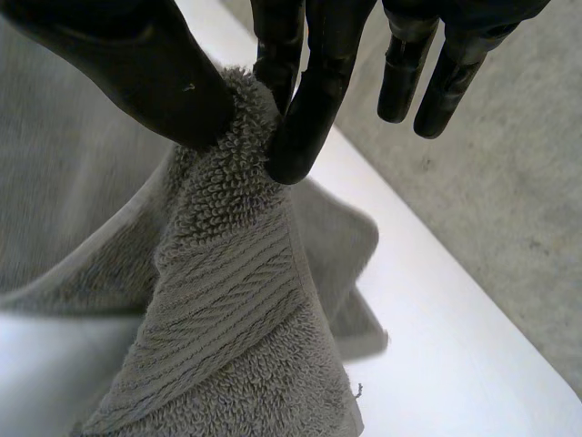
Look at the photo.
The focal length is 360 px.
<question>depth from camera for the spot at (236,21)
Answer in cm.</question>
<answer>73.7 centimeters</answer>
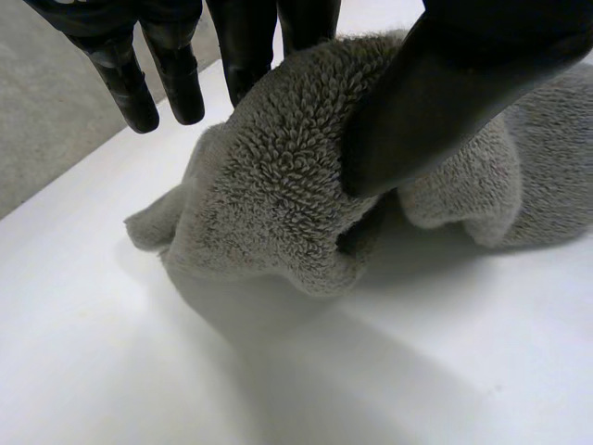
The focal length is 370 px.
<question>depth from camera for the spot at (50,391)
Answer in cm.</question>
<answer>26.3 centimeters</answer>
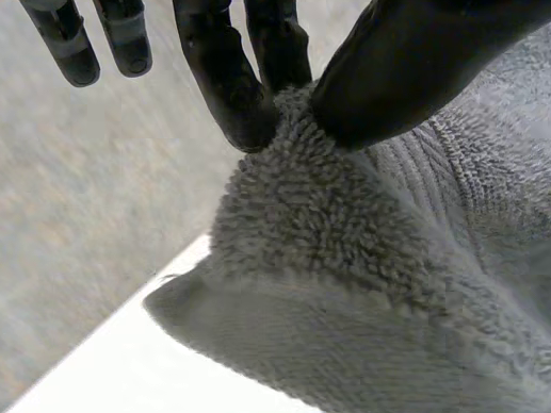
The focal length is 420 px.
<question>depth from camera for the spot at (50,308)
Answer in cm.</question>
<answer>58.5 centimeters</answer>
